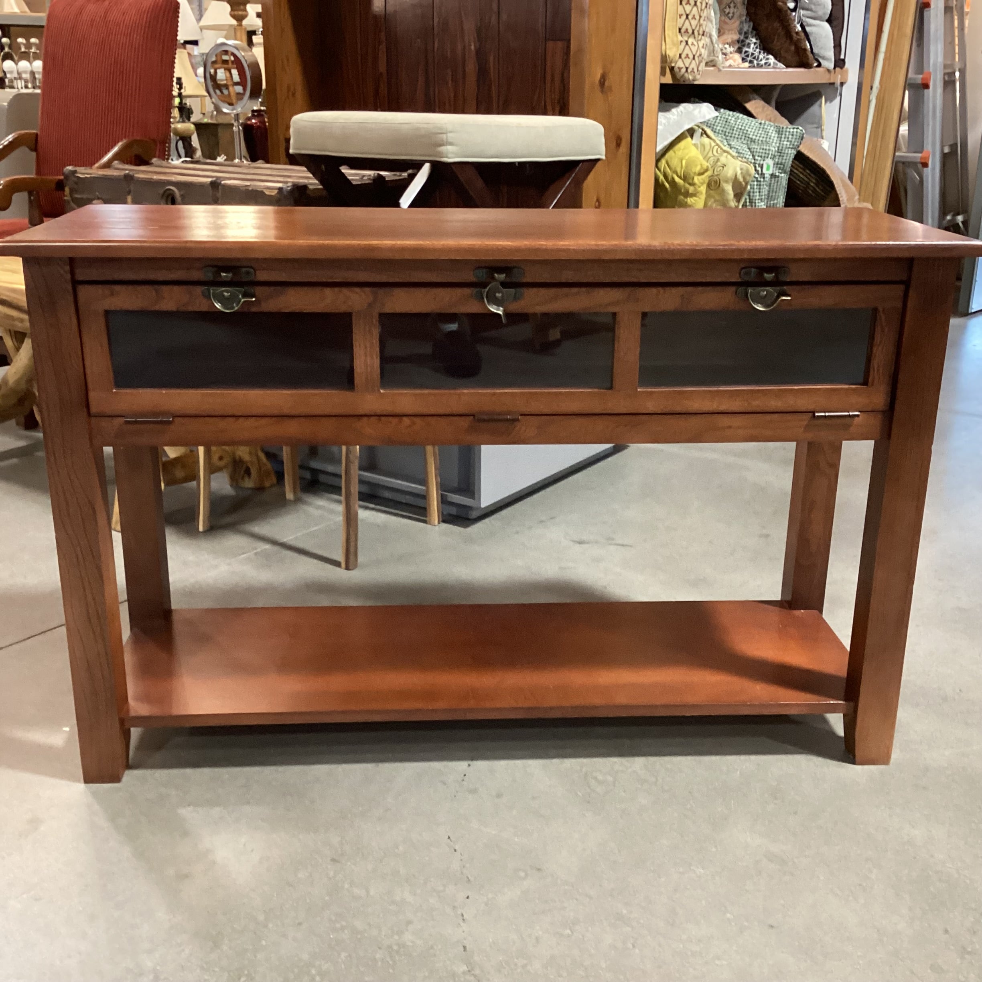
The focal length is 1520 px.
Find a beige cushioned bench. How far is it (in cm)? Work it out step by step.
Location: (452, 155)
Opposite edges: (290, 149), (602, 158)
Apparent size = sqrt((602 - 290)^2 + (158 - 149)^2) = 312 px
True size: about 57.3 cm
Depth = focal length * true size / apparent size = 1520 * 57.3 / 312 = 279.2 cm
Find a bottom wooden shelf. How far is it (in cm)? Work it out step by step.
Location: (484, 665)
Opposite edges: (130, 670), (843, 655)
Apparent size = sqrt((843 - 130)^2 + (670 - 655)^2) = 713 px
True size: about 114.0 cm
Depth = focal length * true size / apparent size = 1520 * 114.0 / 713 = 243.0 cm
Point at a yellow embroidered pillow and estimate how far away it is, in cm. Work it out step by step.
Location: (723, 172)
Opposite edges: (704, 127), (735, 207)
Apparent size = sqrt((735 - 704)^2 + (207 - 127)^2) = 86 px
True size: about 21.0 cm
Depth = focal length * true size / apparent size = 1520 * 21.0 / 86 = 371.2 cm
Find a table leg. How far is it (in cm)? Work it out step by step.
Location: (79, 522)
Opposite edges: (47, 259), (110, 778)
Apparent size = sqrt((110 - 47)^2 + (778 - 259)^2) = 523 px
True size: about 75.0 cm
Depth = focal length * true size / apparent size = 1520 * 75.0 / 523 = 218.0 cm
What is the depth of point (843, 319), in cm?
215.7
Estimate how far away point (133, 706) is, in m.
2.305
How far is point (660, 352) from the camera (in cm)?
215.8
